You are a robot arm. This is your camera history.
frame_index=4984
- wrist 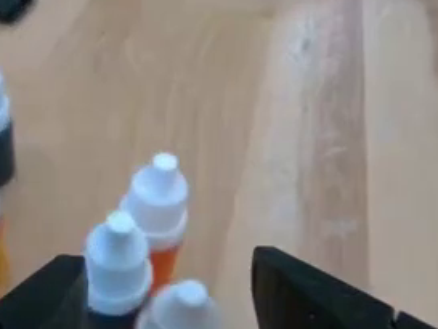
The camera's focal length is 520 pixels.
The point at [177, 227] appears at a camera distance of 13.4 centimeters.
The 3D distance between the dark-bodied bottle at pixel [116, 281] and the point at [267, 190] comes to 8.9 centimeters.
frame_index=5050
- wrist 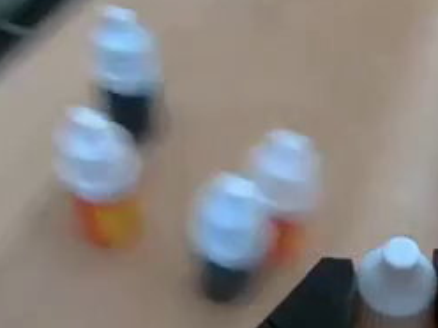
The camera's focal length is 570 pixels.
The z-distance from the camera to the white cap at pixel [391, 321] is 9.2 centimeters.
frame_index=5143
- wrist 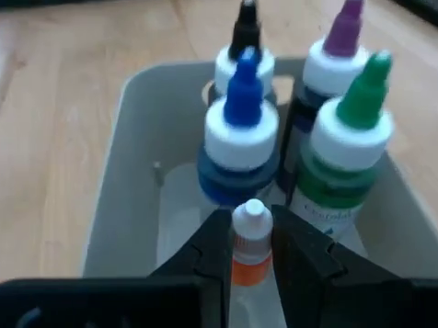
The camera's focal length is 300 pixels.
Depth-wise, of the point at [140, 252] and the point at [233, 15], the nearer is the point at [140, 252].
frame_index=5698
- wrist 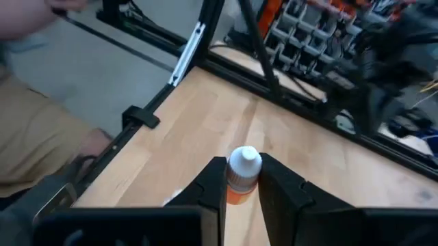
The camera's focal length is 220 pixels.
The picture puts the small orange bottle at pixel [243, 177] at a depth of 9.6 centimeters.
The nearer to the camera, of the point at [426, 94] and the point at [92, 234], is the point at [92, 234].
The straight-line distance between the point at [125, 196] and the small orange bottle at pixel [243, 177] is 25.8 centimeters.
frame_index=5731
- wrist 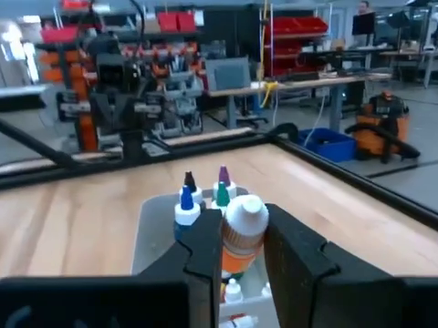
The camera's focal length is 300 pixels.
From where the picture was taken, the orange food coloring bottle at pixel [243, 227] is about 9.4 centimeters away.
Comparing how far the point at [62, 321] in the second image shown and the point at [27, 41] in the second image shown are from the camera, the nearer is the point at [62, 321] in the second image shown.
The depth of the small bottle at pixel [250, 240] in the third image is 9.2 centimeters.
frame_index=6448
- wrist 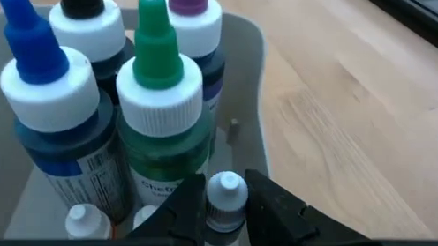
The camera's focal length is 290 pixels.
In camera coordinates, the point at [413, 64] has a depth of 28.4 centimeters.
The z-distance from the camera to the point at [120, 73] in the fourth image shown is 152.0 centimeters.
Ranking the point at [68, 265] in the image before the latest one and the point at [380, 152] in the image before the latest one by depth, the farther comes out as the point at [380, 152] in the image before the latest one.
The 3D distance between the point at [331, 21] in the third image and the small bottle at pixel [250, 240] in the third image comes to 37.8 centimeters.
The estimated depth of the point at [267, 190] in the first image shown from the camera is 19.4 centimeters.
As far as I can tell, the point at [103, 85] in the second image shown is 18.7 centimeters from the camera.
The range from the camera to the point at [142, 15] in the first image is 26.0 centimeters.
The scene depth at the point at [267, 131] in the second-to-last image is 82.5 centimeters.
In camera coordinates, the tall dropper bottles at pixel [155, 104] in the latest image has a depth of 8.4 centimeters.
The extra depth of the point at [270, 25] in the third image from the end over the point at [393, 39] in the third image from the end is 177.3 centimeters.
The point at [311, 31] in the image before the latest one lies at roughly 402.7 centimeters from the camera.
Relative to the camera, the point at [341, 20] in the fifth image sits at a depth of 471.4 centimeters.
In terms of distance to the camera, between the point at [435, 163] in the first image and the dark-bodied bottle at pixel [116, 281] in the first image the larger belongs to the point at [435, 163] in the first image.
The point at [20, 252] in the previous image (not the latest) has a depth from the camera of 41.8 centimeters.
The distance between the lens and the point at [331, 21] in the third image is 37.9 centimeters.
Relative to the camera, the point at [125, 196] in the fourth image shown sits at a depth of 30.0 centimeters.
